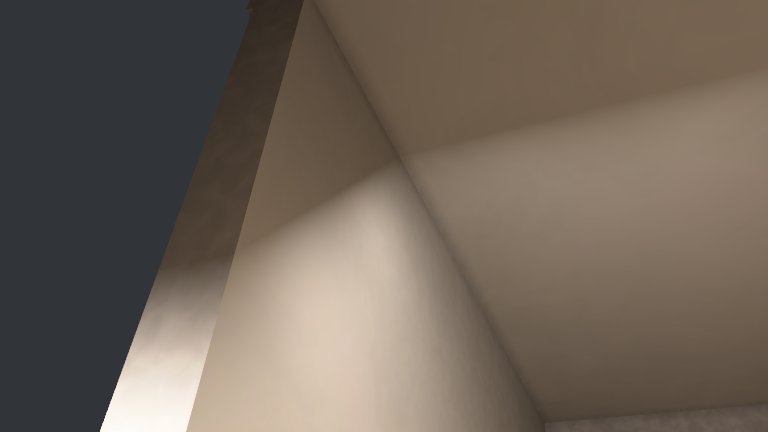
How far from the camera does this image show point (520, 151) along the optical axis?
159.0 cm

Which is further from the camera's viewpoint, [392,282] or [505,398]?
[505,398]

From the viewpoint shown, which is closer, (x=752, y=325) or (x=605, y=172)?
(x=605, y=172)

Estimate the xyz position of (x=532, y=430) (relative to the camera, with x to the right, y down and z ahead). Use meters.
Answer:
(0.628, 0.907, 2.612)

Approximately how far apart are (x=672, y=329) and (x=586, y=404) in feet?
2.306

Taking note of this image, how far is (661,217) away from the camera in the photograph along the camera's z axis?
1.751 metres

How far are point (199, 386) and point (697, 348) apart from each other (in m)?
2.123

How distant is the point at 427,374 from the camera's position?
149.1 centimetres

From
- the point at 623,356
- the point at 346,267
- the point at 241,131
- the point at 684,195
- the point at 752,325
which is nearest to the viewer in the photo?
the point at 241,131

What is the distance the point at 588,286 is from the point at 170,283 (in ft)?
5.042

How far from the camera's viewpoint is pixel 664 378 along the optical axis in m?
2.507

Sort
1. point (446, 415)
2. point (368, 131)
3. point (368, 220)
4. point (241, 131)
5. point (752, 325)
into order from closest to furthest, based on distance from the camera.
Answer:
point (241, 131), point (368, 220), point (368, 131), point (446, 415), point (752, 325)

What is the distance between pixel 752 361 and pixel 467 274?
1.227m

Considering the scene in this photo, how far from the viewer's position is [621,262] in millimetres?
1926

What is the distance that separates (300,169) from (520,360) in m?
1.689

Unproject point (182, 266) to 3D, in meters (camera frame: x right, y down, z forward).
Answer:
(-0.284, 0.071, 0.869)

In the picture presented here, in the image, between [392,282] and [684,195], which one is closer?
[392,282]

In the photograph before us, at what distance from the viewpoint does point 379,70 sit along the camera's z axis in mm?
1424

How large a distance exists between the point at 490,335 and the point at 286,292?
4.646ft

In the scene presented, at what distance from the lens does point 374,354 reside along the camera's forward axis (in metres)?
1.217

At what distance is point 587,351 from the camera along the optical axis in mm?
2377

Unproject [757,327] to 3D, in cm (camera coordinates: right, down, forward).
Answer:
(130.9, 39.1, 216.3)

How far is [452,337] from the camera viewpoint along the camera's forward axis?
5.769 ft
